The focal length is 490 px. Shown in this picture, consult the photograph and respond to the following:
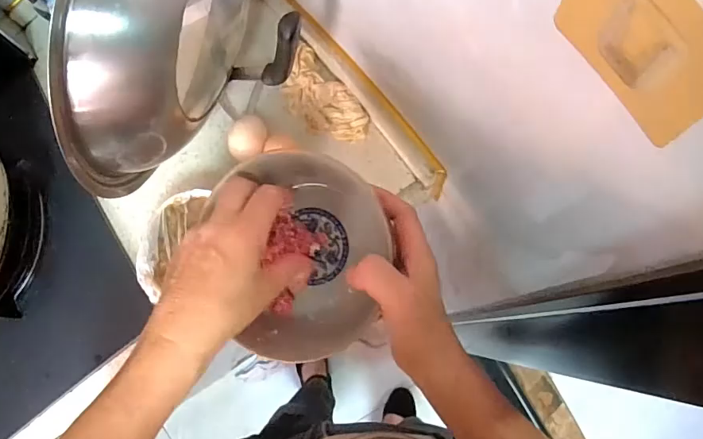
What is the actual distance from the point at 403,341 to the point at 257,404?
1.012 meters

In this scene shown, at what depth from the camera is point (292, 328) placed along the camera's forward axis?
0.378 m

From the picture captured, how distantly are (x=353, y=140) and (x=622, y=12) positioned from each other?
38.3 centimetres

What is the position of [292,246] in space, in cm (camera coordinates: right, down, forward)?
(-4.7, 2.1, 38.2)

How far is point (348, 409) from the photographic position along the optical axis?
3.940ft

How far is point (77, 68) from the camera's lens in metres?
0.272

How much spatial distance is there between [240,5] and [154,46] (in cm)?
17.9

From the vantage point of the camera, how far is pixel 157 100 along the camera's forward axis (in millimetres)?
351

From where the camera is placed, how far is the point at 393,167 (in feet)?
1.694

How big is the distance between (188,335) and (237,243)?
0.066 meters

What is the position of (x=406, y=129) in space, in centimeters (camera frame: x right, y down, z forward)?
(5.5, -9.0, 48.0)

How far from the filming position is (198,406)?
3.978ft

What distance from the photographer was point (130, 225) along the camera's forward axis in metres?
0.520

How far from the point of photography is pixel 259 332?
36.3 centimetres

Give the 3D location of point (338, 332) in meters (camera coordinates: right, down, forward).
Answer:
(-0.010, 0.091, 0.388)

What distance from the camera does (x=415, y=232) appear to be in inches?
13.67
